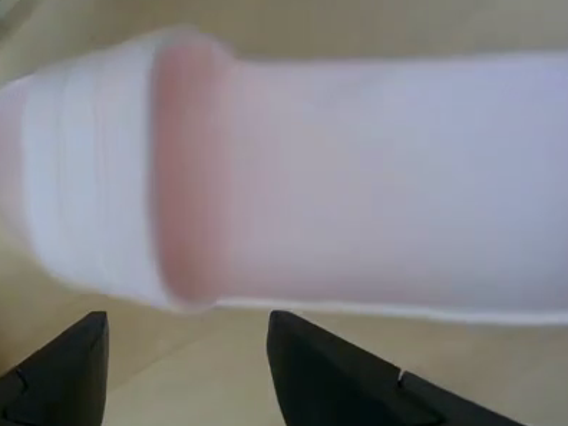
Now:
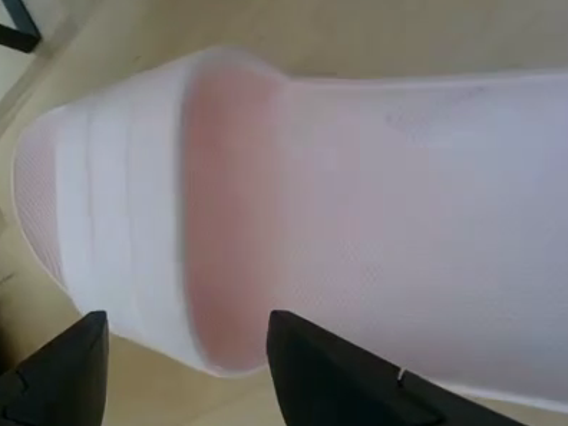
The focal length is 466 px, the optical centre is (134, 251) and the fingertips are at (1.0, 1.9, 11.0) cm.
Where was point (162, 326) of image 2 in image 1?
[134, 279]
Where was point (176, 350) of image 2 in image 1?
[147, 295]
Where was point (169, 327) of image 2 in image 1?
[141, 280]
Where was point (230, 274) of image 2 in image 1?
[191, 229]
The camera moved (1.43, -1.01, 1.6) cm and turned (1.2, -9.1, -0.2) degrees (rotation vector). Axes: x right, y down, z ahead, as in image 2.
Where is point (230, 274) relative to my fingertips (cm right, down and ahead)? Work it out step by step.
Same point in image 1: (191, 229)
Lens distortion: small
Corrected for the turn = (191, 229) rotated by (-1.2, 9.1, 0.2) degrees = (268, 239)
Parallax in x = 268 − 230 = 38 px
Pixels from centre = 268 − 134 = 134 px
Depth = (focal length × move right − pixels from centre × move ahead) / parallax = (466 × 1.43 − 134 × 1.6) / 38 = (666.38 − 214.4) / 38 = 451.98 / 38 = 11.9 cm
Right of the camera = (x − centre x) × depth / focal length = (230 − 134) × 11.9 / 466 = 2.5 cm
Down from the camera = (y − centre y) × depth / focal length = (274 − 251) × 11.9 / 466 = 0.6 cm
From the fingertips = (right, down, depth) − fingertips = (2.5, 0.6, 11.9) − (1.0, 1.9, 11.0) = (1.5, -1.3, 0.9) cm
Between the fingers? maybe
